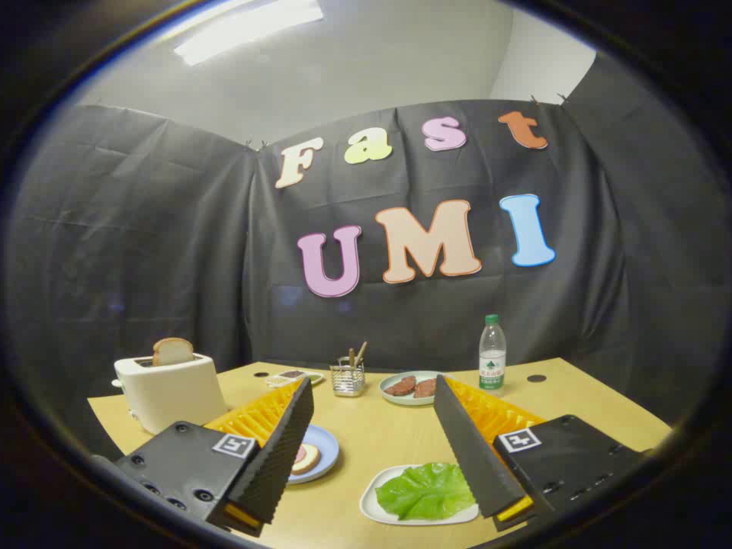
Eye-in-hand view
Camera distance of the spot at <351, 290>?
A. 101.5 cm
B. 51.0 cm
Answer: A
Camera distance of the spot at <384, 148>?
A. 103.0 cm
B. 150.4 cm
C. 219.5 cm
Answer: A
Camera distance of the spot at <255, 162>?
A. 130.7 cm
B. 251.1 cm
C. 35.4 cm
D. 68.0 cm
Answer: A
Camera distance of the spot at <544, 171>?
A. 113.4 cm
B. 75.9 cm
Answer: B
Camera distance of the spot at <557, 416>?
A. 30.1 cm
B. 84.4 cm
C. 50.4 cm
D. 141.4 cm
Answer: A
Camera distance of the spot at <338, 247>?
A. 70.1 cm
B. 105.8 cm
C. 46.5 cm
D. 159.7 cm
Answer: B
